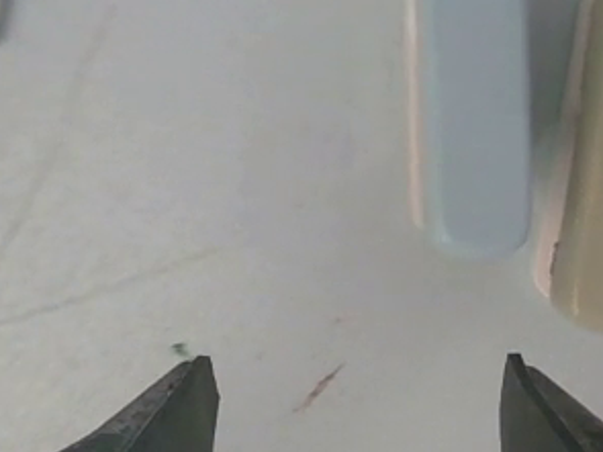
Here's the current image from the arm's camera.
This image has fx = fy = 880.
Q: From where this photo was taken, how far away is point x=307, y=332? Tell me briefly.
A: Roughly 0.296 m.
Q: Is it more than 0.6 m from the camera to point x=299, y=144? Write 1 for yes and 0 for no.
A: 0
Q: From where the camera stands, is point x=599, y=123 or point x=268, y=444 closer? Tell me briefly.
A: Closer: point x=599, y=123
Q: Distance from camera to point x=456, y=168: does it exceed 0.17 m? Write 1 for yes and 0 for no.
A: 1
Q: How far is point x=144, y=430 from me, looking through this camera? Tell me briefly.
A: Roughly 0.107 m from the viewpoint.
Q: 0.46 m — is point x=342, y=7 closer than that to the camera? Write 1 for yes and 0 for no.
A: 1
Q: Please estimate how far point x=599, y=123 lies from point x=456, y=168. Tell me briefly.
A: 0.042 m
